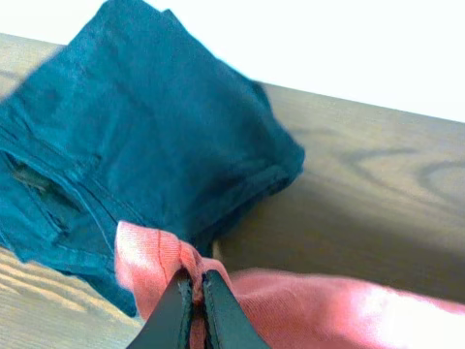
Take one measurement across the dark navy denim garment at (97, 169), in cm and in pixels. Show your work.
Real size ~ 26.8 cm
Opposite edges: (5, 248), (222, 62)
Size in the image = sqrt((222 - 5)**2 + (248 - 62)**2) = 286 px
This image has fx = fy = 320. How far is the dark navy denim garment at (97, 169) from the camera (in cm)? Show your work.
Distance = focal length * real size / size in the image = 320 * 26.8 / 286 = 30.0 cm
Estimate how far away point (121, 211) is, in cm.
25.5
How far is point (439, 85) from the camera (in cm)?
39.1
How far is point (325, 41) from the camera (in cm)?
37.0
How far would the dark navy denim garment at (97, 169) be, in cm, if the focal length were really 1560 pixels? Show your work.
Distance = focal length * real size / size in the image = 1560 * 26.8 / 286 = 146.2 cm
